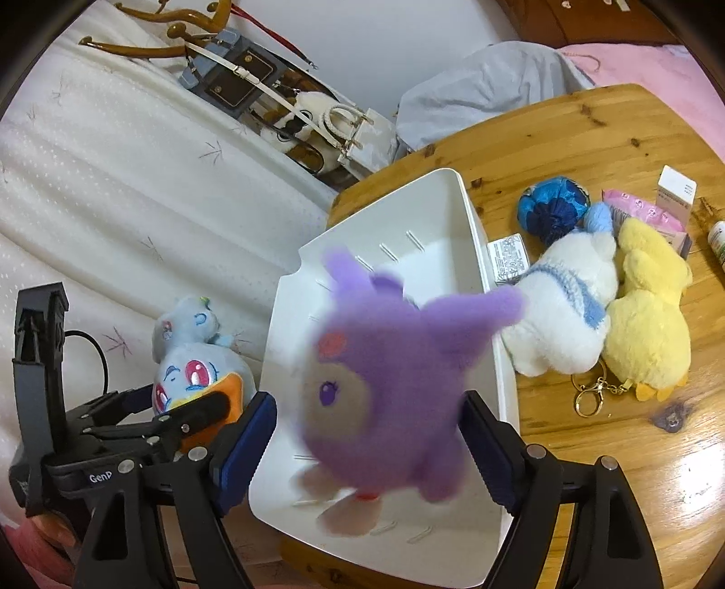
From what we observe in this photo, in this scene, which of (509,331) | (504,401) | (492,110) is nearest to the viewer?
(504,401)

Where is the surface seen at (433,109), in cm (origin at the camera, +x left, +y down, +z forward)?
(-16.3, -51.0, 52.8)

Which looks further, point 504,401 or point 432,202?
point 432,202

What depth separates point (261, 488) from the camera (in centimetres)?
23.2

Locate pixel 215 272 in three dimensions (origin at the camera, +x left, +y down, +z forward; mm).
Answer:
(246, -76, 404)

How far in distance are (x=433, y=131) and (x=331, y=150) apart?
0.917ft

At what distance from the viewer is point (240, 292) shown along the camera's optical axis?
438mm

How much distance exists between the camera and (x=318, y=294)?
370mm

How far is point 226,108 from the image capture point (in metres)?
0.474

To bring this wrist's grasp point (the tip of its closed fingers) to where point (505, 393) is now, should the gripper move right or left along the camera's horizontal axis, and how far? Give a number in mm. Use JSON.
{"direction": "right", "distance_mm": 73}

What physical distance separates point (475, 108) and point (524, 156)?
1.193ft

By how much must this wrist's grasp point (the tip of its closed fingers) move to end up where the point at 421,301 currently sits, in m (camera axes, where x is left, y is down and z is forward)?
(-0.056, -0.055, 0.158)

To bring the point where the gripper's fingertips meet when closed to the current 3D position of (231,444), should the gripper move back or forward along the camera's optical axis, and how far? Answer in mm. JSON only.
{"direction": "back", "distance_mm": 55}

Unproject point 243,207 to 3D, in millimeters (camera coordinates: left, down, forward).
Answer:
(225, -205, 448)

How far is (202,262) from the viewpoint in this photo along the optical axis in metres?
0.388

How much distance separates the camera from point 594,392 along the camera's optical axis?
0.492ft

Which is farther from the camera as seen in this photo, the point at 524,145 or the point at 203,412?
the point at 524,145

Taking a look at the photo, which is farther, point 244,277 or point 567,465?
point 244,277

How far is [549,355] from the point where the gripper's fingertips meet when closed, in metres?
0.106

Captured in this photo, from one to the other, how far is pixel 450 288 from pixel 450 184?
0.333 feet

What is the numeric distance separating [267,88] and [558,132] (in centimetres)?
56.8

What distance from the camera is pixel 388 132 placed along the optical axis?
621mm

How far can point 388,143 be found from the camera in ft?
2.051

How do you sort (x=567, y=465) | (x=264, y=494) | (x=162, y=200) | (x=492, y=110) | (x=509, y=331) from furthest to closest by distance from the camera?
(x=492, y=110) > (x=162, y=200) > (x=264, y=494) > (x=509, y=331) > (x=567, y=465)

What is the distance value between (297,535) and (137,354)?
0.982ft

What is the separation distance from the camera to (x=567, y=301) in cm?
13.2

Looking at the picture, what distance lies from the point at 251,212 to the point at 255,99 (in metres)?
0.356
